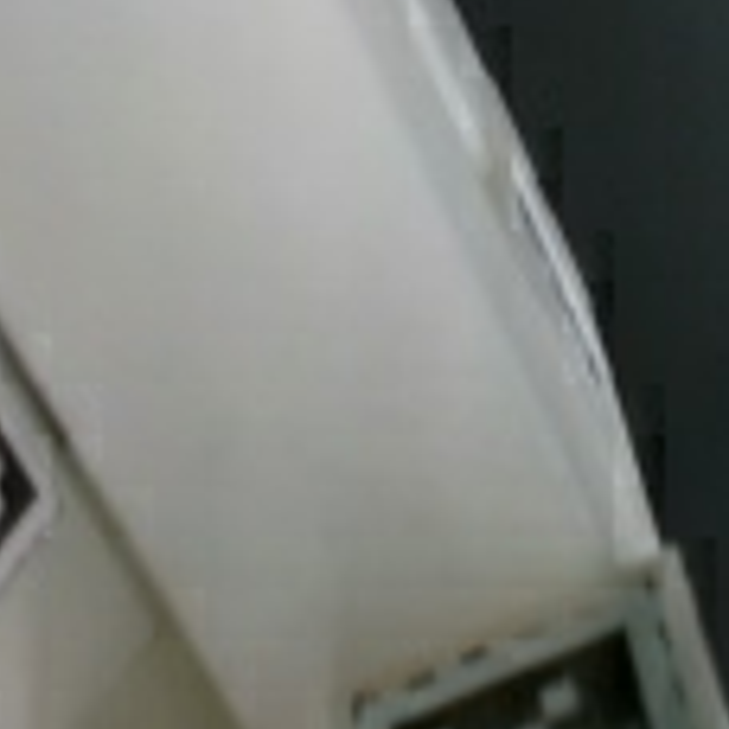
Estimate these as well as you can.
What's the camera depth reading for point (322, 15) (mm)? 78
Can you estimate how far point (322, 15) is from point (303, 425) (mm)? 19
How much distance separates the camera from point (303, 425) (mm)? 84
